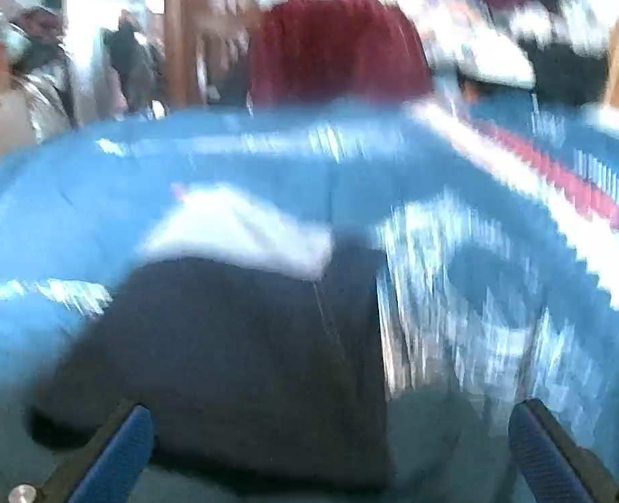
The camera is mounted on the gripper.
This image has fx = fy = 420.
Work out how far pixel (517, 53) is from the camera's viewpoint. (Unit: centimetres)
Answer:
122.2 centimetres
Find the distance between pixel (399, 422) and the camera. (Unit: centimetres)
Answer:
26.3 centimetres
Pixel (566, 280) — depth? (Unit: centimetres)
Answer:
38.2 centimetres
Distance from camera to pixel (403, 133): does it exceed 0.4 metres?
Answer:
yes
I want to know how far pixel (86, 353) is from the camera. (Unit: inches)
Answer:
11.4 inches
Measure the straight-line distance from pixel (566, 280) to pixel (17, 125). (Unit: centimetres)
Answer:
219.4 centimetres
